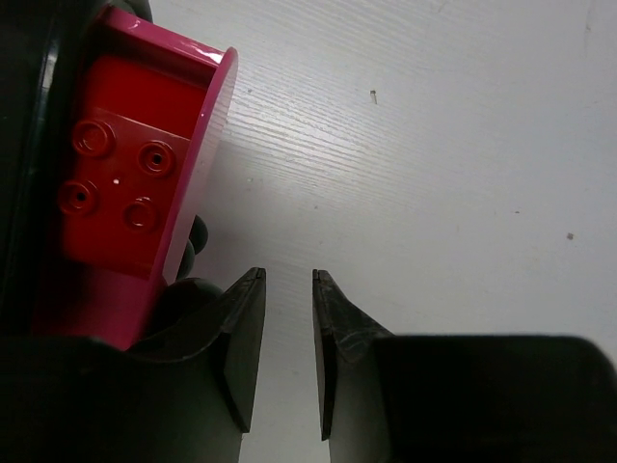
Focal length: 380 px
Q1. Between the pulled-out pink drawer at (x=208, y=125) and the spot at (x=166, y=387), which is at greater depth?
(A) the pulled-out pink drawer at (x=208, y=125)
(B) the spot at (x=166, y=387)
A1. (A) the pulled-out pink drawer at (x=208, y=125)

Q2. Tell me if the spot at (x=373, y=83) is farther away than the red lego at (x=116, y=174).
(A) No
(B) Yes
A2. (B) Yes

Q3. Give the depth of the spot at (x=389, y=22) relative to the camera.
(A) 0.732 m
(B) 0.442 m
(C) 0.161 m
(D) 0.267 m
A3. (D) 0.267 m

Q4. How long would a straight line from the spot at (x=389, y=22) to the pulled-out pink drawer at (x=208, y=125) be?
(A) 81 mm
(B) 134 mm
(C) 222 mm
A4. (C) 222 mm

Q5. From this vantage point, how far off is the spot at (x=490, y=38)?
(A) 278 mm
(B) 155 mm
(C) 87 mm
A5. (A) 278 mm

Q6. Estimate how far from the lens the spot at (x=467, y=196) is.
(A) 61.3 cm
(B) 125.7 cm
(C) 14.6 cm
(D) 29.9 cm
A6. (D) 29.9 cm

